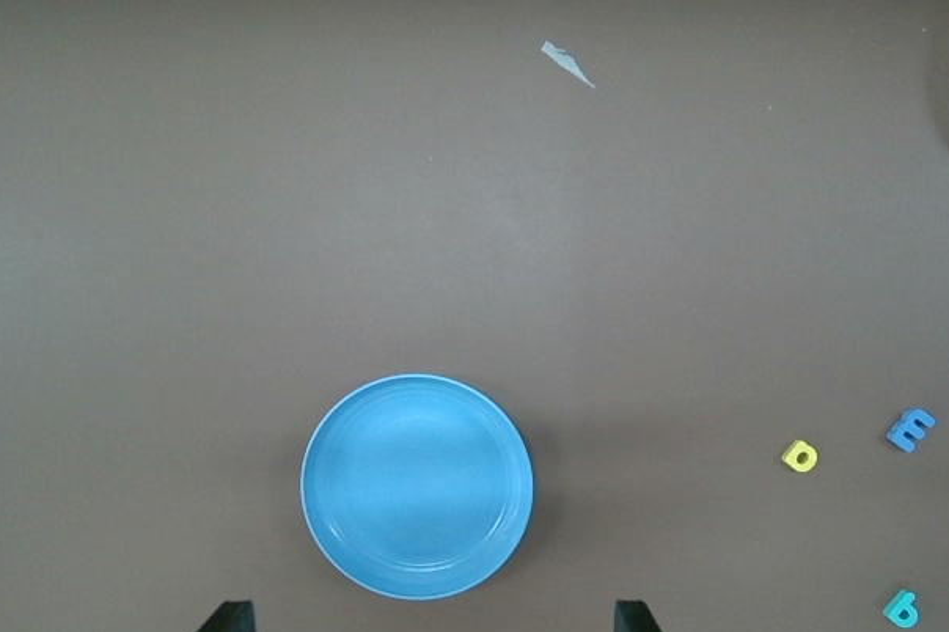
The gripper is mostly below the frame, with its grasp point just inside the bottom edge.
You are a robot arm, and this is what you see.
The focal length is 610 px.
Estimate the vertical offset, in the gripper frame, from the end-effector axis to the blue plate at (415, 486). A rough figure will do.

Shift 6 cm down.

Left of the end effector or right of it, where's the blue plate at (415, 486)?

My answer: left.

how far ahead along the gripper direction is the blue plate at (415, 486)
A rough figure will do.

About 37 cm along the axis.

